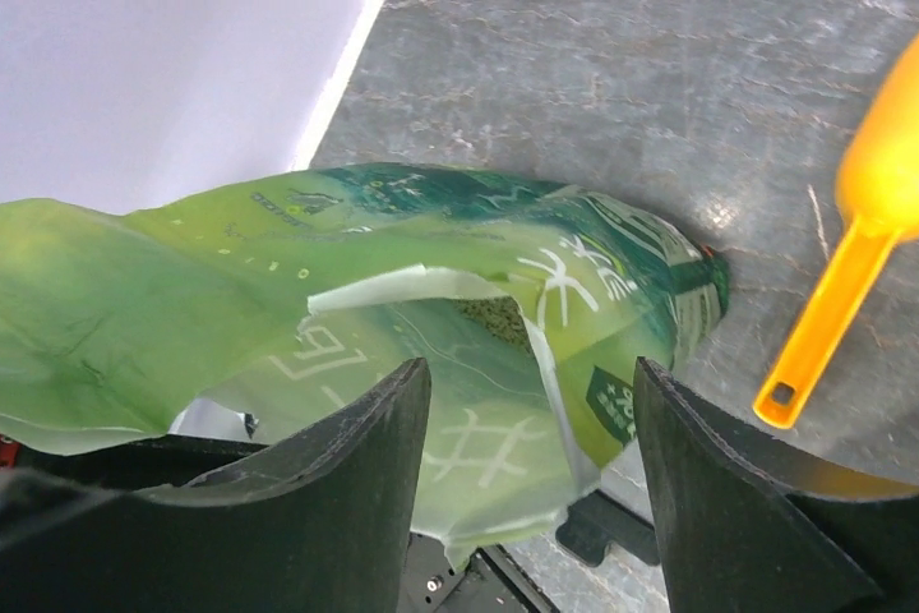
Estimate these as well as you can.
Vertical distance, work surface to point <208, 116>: 54mm
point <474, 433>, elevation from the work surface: 201mm
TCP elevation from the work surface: 217mm
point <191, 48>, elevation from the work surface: 84mm
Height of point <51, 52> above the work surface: 165mm
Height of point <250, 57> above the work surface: 39mm
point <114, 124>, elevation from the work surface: 118mm
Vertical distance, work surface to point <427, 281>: 228mm
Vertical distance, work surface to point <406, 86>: 0mm
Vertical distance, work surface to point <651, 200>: 0mm
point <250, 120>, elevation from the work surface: 19mm
